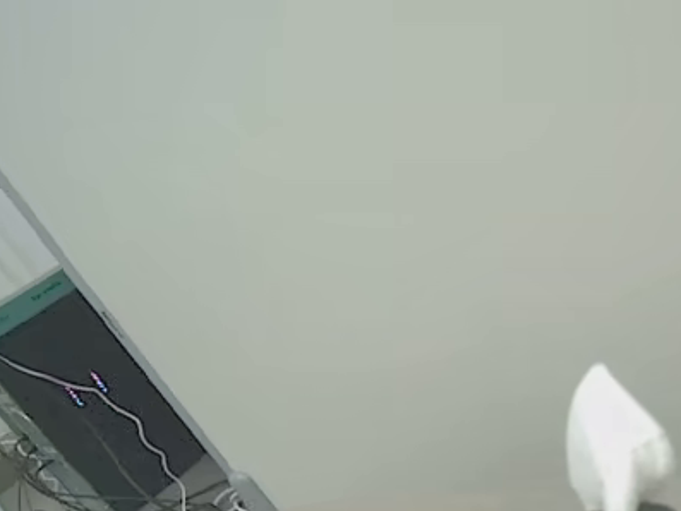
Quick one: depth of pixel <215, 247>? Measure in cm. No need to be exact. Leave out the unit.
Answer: 95
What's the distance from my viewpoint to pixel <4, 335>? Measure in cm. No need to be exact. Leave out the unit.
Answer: 160
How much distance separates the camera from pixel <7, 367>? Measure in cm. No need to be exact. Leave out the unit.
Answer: 161
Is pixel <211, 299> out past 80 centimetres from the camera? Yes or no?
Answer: Yes.
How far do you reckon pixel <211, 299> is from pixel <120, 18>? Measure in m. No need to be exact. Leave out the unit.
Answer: 0.28
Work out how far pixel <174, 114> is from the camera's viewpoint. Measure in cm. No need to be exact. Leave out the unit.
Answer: 88
